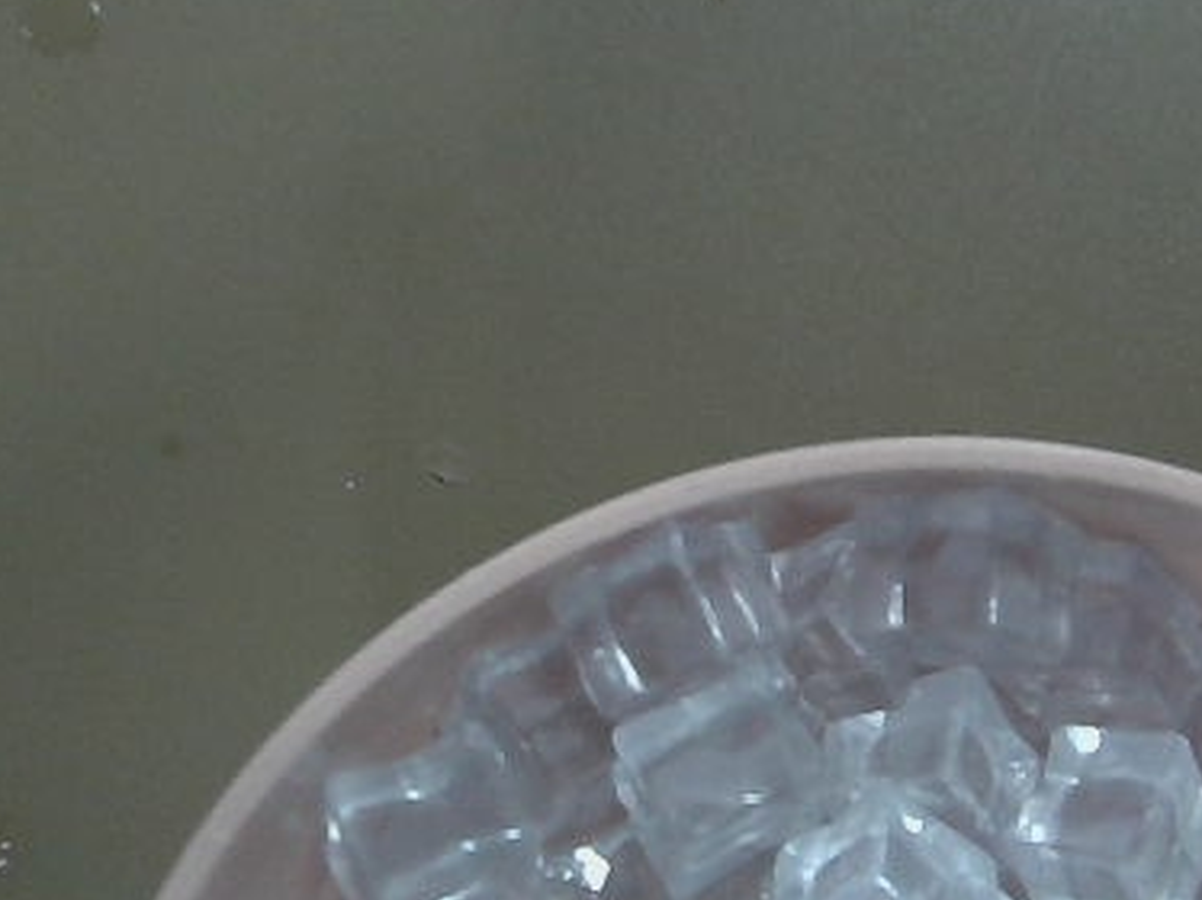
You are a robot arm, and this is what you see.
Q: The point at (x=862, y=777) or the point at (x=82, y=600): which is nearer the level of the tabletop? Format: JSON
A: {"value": "point at (x=82, y=600)"}
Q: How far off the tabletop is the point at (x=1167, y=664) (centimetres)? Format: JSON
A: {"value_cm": 6.0}
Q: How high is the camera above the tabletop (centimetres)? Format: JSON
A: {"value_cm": 26.3}
